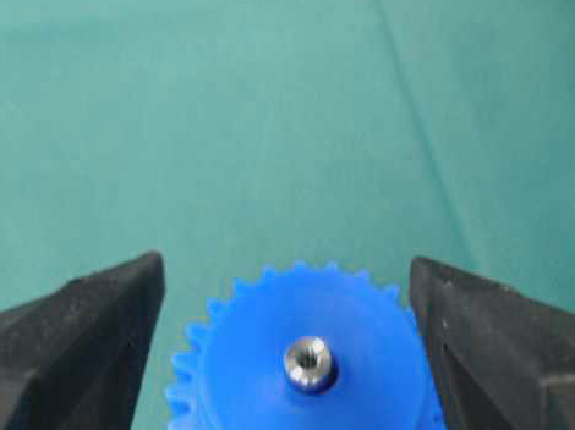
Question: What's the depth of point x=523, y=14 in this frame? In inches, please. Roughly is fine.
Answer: Maybe 13 inches.

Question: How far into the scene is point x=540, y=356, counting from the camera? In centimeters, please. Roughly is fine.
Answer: Close to 10 centimeters.

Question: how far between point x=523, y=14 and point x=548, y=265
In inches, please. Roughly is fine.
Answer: ~5 inches

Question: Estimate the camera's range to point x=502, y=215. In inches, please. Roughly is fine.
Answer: Somewhere near 11 inches.

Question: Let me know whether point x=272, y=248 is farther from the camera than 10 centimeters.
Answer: Yes.

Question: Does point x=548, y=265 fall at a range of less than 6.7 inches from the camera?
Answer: No.

